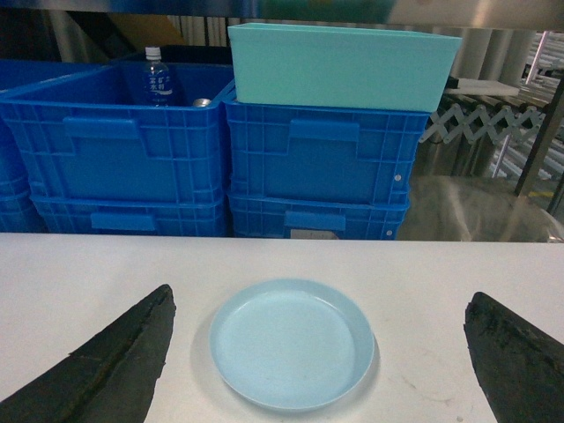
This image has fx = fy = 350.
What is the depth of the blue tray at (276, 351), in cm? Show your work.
True size: about 18.2 cm
Edge pixels: (223, 378), (360, 310)
Size in the image = sqrt((360 - 223)^2 + (378 - 310)^2) = 153 px
Depth = focal length * true size / size in the image = 350 * 18.2 / 153 = 41.6 cm
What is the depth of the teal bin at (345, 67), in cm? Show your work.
True size: about 30.2 cm
Edge pixels: (234, 62), (448, 73)
Size in the image = sqrt((448 - 234)^2 + (73 - 62)^2) = 214 px
Depth = focal length * true size / size in the image = 350 * 30.2 / 214 = 49.4 cm
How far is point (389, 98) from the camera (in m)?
0.514
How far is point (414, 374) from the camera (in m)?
0.378
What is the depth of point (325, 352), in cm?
39.8
